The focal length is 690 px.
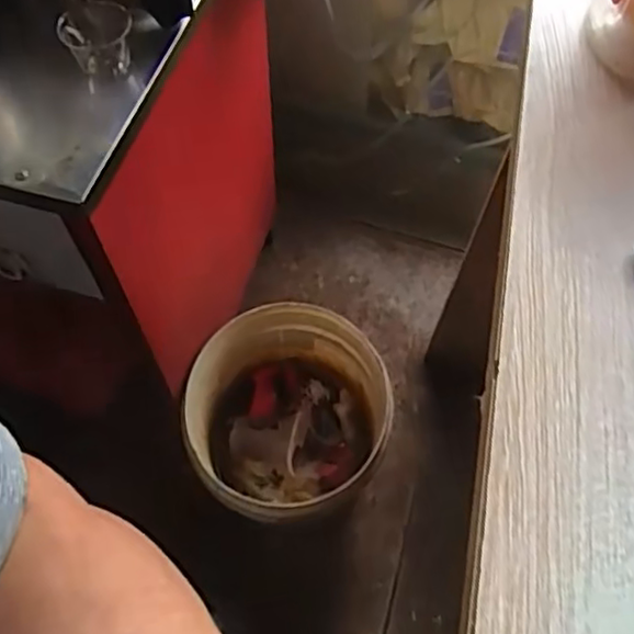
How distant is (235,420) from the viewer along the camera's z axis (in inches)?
42.69

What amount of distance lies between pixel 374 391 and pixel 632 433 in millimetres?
592

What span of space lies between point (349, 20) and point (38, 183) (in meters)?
0.82

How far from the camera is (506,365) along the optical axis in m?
0.39

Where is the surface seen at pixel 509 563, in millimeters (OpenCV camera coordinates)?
(91, 110, 351)

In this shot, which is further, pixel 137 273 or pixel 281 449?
pixel 281 449

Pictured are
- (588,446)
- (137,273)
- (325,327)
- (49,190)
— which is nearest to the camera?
(588,446)

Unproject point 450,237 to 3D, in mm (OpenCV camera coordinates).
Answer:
(243, -152, 1242)

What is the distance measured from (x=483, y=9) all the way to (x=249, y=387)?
0.73m

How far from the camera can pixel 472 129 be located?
130.3cm

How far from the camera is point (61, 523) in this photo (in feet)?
1.11

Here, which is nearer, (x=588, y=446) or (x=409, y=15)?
(x=588, y=446)

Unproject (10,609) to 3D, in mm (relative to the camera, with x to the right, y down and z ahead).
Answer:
(-125, 115, 320)

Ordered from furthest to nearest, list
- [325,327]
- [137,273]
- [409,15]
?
1. [409,15]
2. [325,327]
3. [137,273]

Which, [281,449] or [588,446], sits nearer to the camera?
[588,446]

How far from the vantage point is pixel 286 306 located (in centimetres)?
96.8

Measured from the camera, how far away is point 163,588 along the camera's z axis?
1.095 feet

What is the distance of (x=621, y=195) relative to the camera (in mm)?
441

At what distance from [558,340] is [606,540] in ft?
0.33

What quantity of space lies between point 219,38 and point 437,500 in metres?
0.73

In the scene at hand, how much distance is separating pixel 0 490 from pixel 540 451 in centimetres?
25.5

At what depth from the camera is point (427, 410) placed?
3.956 feet

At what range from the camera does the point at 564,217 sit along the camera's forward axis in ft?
1.42
